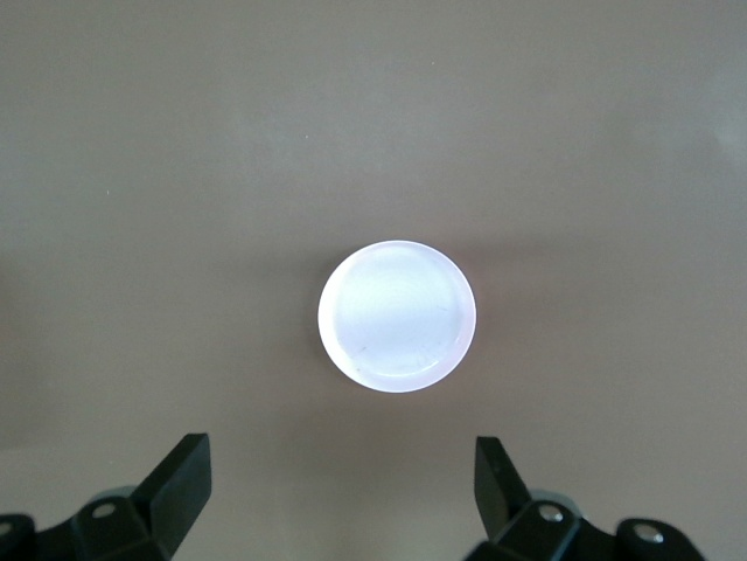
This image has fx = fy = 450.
So is the white plate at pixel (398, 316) left of the fingers, or right of them?
right
Would moving the gripper 0.2 meters in its pointing direction leave it still before the white plate? True or false?
true
